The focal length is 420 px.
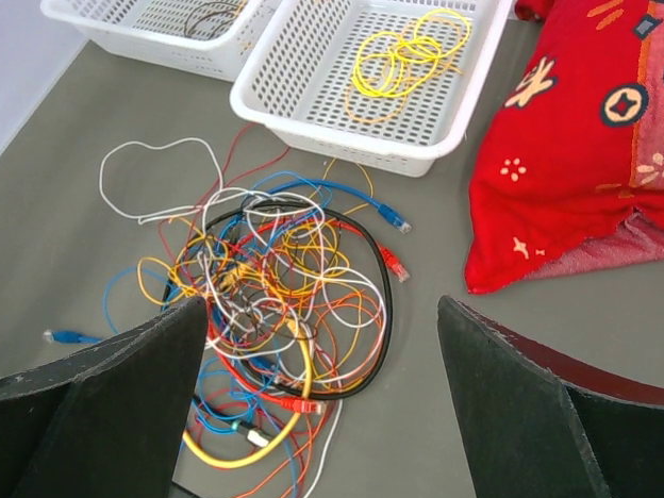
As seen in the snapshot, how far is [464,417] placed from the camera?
12.0cm

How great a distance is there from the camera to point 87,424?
7.5 cm

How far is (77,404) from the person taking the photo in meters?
0.071

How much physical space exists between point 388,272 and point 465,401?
35.2 cm

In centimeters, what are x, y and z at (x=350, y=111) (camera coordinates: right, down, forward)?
(2.5, -18.5, 56.1)

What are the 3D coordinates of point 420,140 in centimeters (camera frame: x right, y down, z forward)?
(11.2, -13.6, 52.5)

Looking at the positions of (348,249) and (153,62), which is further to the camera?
(153,62)

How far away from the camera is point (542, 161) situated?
0.409 metres

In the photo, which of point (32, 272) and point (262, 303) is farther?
point (32, 272)

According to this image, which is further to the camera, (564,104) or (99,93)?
(99,93)

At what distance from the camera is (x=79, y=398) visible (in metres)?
0.072

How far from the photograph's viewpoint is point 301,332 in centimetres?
44.6

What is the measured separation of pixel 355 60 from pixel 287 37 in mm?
113

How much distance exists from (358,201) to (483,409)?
418mm

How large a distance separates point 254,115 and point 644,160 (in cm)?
38.5

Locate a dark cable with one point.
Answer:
[210,15]

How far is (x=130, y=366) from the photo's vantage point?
9.0 cm

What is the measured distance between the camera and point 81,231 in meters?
0.566
